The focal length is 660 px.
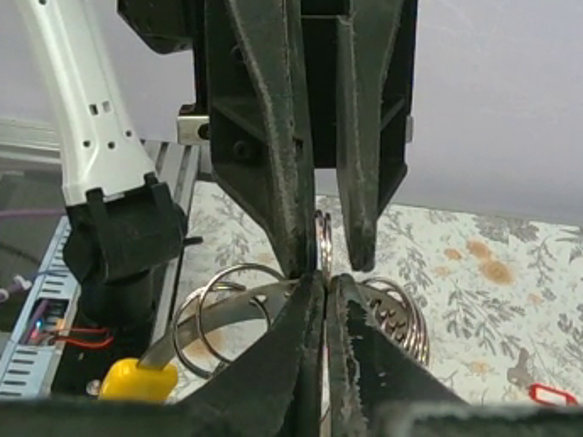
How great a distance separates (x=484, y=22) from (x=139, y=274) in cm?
48.8

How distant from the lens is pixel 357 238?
14.9cm

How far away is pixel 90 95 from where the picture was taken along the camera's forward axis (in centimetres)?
50.8

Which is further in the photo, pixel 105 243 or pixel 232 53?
pixel 105 243

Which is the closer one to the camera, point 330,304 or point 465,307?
point 330,304

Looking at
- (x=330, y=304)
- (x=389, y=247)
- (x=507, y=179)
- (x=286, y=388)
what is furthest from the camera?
(x=507, y=179)

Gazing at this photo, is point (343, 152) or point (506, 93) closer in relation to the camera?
point (343, 152)

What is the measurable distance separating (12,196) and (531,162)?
0.657 meters

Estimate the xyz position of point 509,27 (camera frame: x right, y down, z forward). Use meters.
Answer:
(0.258, -0.226, 0.762)

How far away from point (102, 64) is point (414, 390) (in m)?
0.483

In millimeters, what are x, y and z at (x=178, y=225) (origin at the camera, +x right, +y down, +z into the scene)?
(-92, 5, 550)

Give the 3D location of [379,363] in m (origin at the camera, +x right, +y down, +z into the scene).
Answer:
(0.012, 0.020, 0.092)

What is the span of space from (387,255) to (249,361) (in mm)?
669

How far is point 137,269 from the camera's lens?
538 mm

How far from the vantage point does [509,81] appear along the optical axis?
80.6 cm

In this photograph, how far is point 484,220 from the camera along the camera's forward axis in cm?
83.8

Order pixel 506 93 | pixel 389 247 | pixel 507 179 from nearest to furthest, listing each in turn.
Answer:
pixel 389 247
pixel 506 93
pixel 507 179

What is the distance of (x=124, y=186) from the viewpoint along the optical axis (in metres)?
0.524

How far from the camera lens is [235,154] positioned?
20.8cm

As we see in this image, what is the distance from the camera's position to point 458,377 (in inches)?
24.65

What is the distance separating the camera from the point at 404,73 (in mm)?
208

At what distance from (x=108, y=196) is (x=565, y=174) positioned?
0.641 meters

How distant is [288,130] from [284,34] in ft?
0.090
